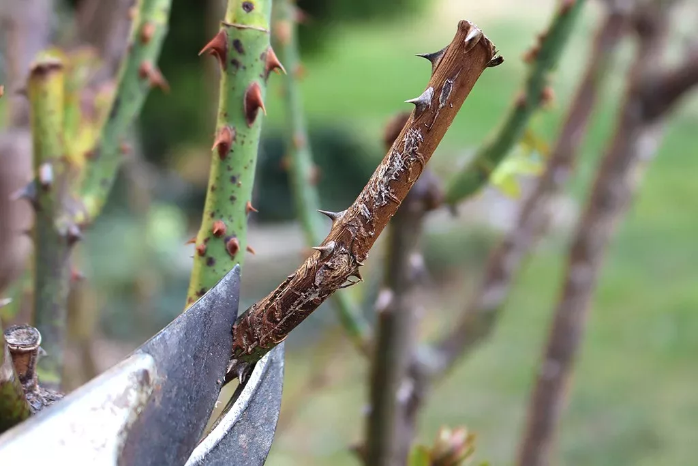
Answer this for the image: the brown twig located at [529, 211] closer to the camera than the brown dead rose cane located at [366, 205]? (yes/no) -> No.
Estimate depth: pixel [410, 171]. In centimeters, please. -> 25.4 cm.
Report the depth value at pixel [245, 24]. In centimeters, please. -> 28.2 cm.
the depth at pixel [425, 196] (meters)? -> 0.336 m.
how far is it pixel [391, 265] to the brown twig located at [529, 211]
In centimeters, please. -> 16.5 cm.
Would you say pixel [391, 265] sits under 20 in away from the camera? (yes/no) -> Yes.
